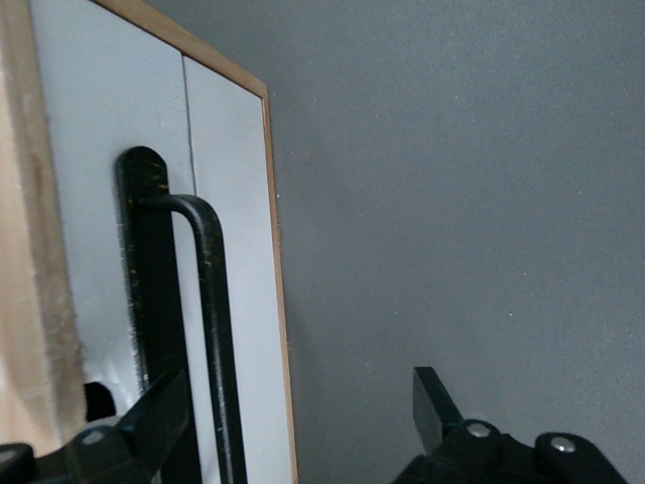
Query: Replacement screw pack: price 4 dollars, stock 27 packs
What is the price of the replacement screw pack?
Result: The replacement screw pack costs 4 dollars.
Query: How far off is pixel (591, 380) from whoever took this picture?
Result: 28.0 centimeters
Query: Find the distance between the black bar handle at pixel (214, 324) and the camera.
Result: 15.9 centimeters
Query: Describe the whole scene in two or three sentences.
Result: A white panel with wooden edging stands on the left, with a black bar handle mounted on it and a blurry piece of light wood at the far left. The rest of the background is a plain grey surface. Two black gripper fingers with silver screws reach in from the bottom of the picture.
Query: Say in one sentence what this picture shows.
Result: It shows a robot gripper's view of a white, wood-edged panel with a black handle, against a grey background.
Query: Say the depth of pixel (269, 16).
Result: 30.5 centimeters
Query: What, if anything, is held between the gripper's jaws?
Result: The gripper does not appear to be holding anything.
